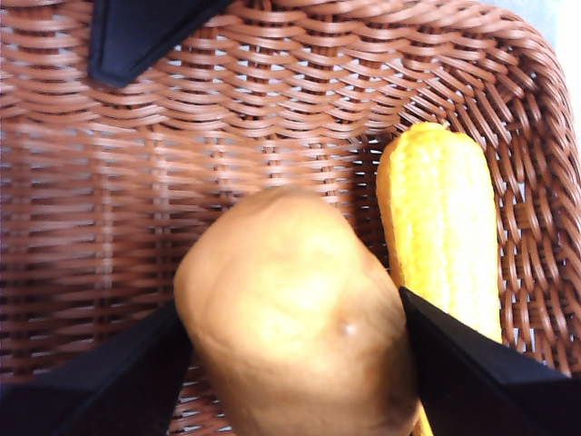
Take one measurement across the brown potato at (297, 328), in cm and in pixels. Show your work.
Physical size ~ 5.2 cm
Opposite edges: (208, 371), (394, 284)
Size in the image = sqrt((394 - 208)**2 + (371 - 284)**2) = 205 px
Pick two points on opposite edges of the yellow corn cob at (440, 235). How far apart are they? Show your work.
Physical size ~ 4.8 cm
Opposite edges: (387, 243), (496, 227)
Size in the image = sqrt((496 - 387)**2 + (243 - 227)**2) = 110 px
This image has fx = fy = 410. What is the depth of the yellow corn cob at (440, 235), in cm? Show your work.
Distance from the camera = focal length * physical size / size in the image = 410 * 4.8 / 110 = 17.9 cm
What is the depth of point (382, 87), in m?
0.18
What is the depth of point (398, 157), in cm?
17.7
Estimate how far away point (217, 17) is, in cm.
13.7
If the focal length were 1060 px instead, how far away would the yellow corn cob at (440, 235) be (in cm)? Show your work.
Distance from the camera = focal length * physical size / size in the image = 1060 * 4.8 / 110 = 46.3 cm
